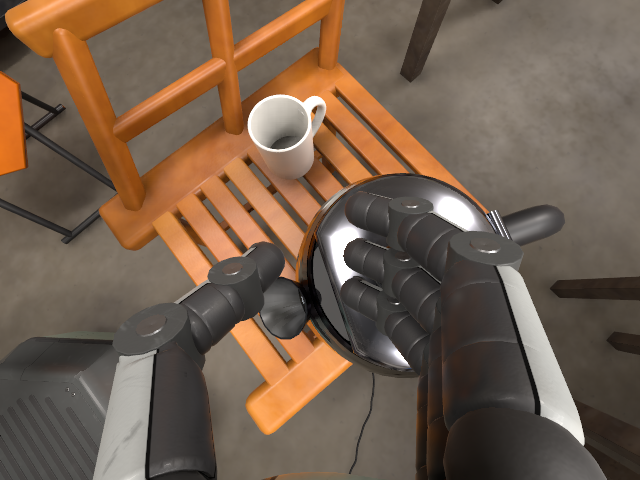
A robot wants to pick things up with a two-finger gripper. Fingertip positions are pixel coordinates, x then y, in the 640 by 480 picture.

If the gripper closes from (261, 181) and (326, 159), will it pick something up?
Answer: No

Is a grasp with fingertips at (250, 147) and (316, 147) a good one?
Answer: Yes

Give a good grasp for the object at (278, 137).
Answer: [[251, 146], [315, 126]]

